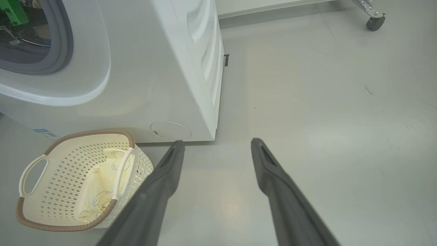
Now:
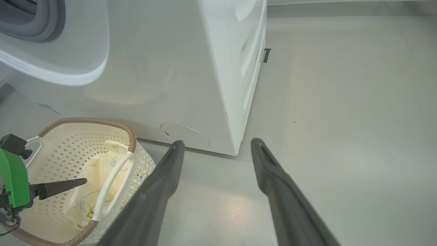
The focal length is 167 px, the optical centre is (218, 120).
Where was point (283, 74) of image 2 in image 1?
[242, 73]
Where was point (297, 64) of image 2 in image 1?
[252, 63]
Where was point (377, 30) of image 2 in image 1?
[309, 28]
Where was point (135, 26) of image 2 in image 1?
[130, 57]
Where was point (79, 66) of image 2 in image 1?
[80, 89]
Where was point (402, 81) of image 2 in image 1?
[329, 64]
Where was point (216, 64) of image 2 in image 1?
[184, 73]
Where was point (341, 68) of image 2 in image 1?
[285, 62]
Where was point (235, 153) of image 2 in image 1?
[213, 139]
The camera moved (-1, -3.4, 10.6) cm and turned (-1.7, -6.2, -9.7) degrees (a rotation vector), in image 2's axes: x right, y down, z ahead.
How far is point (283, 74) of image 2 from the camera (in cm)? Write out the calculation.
Match in image 1: (242, 73)
Lens distortion: small
With the camera's turn undone = (242, 73) rotated by (1.7, 6.2, 9.7) degrees = (269, 73)
Parallax in x = 269 − 283 = -14 px
Pixels from centre = 269 − 218 = 51 px
Depth = (focal length × move right − pixels from centre × move ahead) / parallax = (167 × (-1) − 51 × 10.6) / (-14) = (-167 − 540.6) / (-14) = -707.6 / (-14) = 50.5 cm
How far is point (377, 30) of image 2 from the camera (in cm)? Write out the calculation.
Match in image 1: (309, 28)
Lens distortion: too large to triangulate
Depth by eye ≈ 51.8 cm
